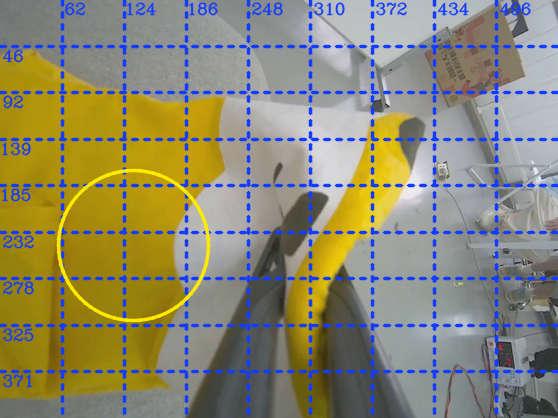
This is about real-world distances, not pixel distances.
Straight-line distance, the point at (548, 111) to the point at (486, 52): 1.13 meters.
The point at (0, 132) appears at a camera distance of 0.13 meters.
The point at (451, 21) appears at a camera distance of 1.01 meters.
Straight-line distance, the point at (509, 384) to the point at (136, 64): 2.45 meters.
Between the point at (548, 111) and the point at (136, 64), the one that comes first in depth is the point at (136, 64).
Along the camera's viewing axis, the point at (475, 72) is 2.01 meters out.
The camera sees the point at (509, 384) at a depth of 1.69 meters.
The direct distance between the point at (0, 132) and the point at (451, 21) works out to 1.33 meters.
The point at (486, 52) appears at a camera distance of 1.89 meters.
